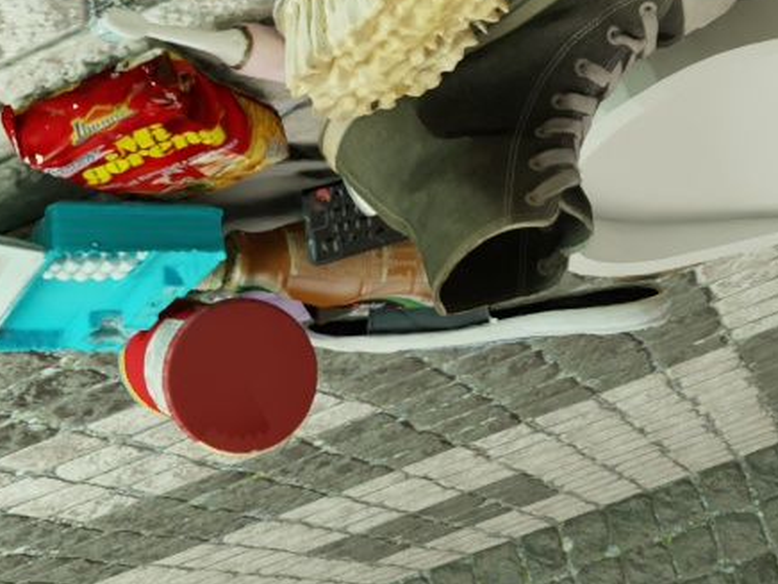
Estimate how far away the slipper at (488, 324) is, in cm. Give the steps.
Edges: (310, 338), (668, 303)
Physical span parallel to the image plane ≈ 25.5 cm
Apparent span = sqrt((668 - 310)^2 + (338 - 303)^2) = 360 px
Focal length ≈ 1640 px
Depth = focal length * physical span / apparent span = 1640 * 25.5 / 360 = 116.2 cm
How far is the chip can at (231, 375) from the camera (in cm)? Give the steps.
Edges: (121, 373), (318, 373)
Physical span parallel to the image plane ≈ 12.0 cm
Apparent span = 318 - 121 = 197 px
Depth = focal length * physical span / apparent span = 1640 * 12.0 / 197 = 99.9 cm
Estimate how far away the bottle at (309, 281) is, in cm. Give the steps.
Edges: (213, 270), (431, 299)
Physical span parallel to the image plane ≈ 13.2 cm
Apparent span = sqrt((431 - 213)^2 + (299 - 270)^2) = 220 px
Depth = focal length * physical span / apparent span = 1640 * 13.2 / 220 = 98.4 cm
